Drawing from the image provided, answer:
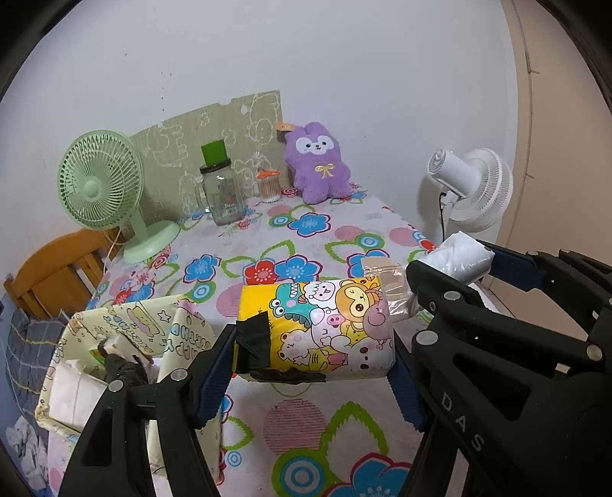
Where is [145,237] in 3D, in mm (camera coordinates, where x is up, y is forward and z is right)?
(72, 476, -400)

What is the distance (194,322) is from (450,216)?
2.436 feet

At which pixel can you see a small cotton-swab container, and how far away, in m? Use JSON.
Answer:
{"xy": [269, 185], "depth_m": 0.537}

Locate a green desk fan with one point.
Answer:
(103,187)

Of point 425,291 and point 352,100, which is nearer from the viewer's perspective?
point 425,291

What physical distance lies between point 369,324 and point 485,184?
0.68 m

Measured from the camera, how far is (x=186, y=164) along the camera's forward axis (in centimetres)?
51.7

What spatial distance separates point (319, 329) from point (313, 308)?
0.01 meters

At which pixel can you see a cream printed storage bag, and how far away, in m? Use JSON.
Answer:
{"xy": [126, 344], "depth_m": 0.191}

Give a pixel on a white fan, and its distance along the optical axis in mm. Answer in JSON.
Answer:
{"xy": [470, 187], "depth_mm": 544}

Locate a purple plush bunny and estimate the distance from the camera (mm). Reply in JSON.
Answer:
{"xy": [319, 162], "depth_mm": 490}

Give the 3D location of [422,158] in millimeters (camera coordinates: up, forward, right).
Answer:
(367, 670, 385)

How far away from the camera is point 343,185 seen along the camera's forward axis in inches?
20.20

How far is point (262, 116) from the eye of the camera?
1.641 ft

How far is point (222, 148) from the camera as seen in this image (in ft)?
1.37

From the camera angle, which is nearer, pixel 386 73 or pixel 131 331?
pixel 131 331

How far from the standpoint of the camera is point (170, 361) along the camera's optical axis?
13.5 centimetres

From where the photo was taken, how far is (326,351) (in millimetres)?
95

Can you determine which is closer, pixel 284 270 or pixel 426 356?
pixel 426 356

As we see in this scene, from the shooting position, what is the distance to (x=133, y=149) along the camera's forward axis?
304 millimetres

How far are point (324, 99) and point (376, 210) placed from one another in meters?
0.34

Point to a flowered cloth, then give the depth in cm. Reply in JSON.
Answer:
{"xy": [306, 229], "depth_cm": 43.2}

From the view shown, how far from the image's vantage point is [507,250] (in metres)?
0.10
